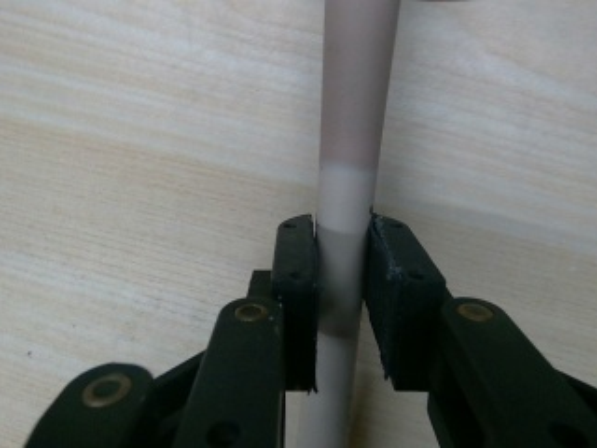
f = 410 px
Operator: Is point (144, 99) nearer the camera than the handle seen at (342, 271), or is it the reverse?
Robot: the handle seen at (342, 271)
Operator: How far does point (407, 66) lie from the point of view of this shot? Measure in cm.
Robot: 12.6 centimeters
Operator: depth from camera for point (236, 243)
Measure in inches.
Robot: 5.2 inches
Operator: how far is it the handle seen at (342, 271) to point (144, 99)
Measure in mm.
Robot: 94 millimeters
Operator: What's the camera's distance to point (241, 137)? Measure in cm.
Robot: 13.2 centimeters
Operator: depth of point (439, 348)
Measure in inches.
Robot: 2.9 inches
